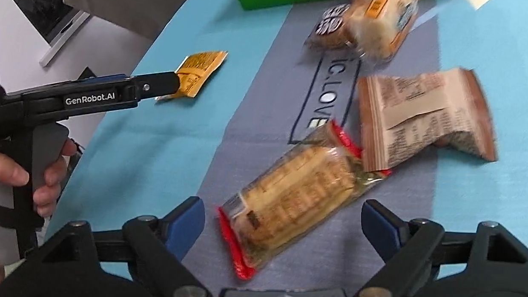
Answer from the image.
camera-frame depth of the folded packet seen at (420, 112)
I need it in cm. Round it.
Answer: 18 cm.
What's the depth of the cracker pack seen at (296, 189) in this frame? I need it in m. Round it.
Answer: 0.18 m.
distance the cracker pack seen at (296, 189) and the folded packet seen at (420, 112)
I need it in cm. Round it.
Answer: 9 cm.
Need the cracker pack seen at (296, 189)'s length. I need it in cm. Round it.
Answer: 9 cm.
